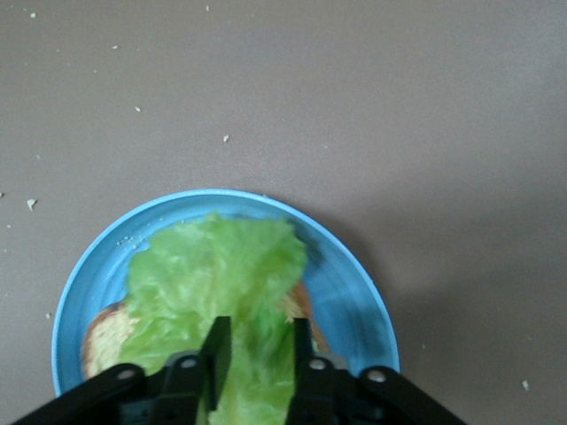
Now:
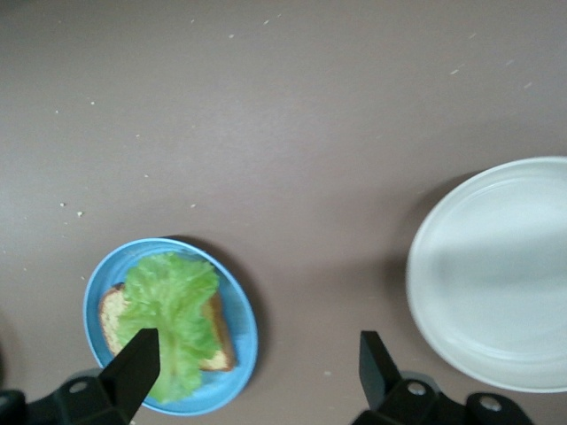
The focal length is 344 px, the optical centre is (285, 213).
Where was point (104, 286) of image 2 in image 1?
[87, 312]
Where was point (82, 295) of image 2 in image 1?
[49, 339]
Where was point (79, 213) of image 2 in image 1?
[29, 203]
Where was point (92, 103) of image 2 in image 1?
[32, 19]
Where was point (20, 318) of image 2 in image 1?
out of view
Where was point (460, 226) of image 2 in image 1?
out of view
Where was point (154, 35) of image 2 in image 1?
out of view
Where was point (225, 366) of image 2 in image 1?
hidden
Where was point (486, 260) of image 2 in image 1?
out of view
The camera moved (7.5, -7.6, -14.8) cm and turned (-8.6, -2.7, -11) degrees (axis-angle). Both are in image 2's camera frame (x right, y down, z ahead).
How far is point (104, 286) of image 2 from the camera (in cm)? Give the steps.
Same point in image 1: (87, 312)
Lens distortion: small
With the camera's turn undone = (87, 312) rotated by (8.6, 2.7, 11) degrees = (103, 221)
Disparity in y = 221 − 286 = -65 px
Pixels from centre = 221 − 213 = 8 px
Depth = (focal length × move down − pixels from centre × move ahead) ÷ disparity = (344 × (-7.6) − 8 × (-14.8)) ÷ (-65) = (-2614.4 − (-118.4)) ÷ (-65) = -2496 ÷ (-65) = 38.4 cm
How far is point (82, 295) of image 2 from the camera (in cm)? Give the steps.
Same point in image 1: (49, 339)
Lens distortion: small
With the camera's turn undone = (49, 339) rotated by (8.6, 2.7, 11) degrees = (66, 238)
Disparity in y = 238 − 295 = -57 px
Pixels from centre = 238 − 213 = 25 px
Depth = (focal length × move down − pixels from centre × move ahead) ÷ disparity = (344 × (-7.6) − 25 × (-14.8)) ÷ (-57) = (-2614.4 − (-370)) ÷ (-57) = -2244.4 ÷ (-57) = 39.4 cm
